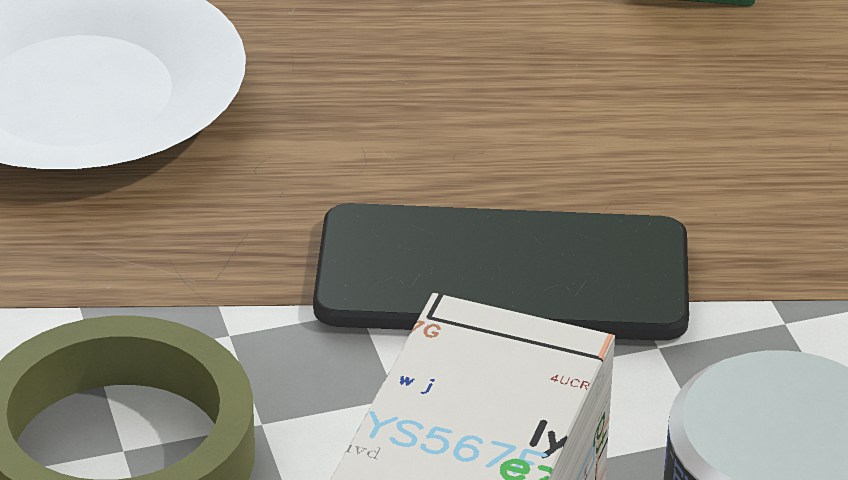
point (x=743, y=135) distance to camera - 1158 mm
straight-line distance the phone at (x=504, y=267) to point (x=549, y=315) - 33 mm
the phone at (x=504, y=267) depth - 1076 mm
depth at point (x=828, y=414) - 862 mm
depth at point (x=18, y=75) - 1181 mm
